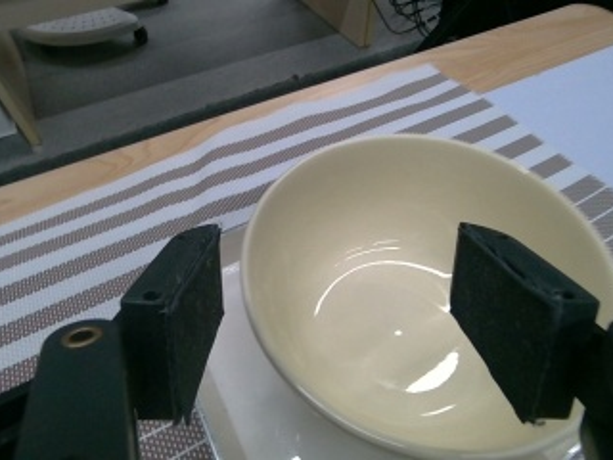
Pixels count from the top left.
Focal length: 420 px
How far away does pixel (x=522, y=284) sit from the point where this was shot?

7.7 cm

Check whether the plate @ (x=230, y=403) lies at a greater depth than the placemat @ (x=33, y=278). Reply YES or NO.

NO

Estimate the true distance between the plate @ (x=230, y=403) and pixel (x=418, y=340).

8.7 cm

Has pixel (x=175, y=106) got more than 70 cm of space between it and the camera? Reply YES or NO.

YES

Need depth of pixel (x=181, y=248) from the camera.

8.8 cm

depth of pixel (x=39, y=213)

24.7 cm

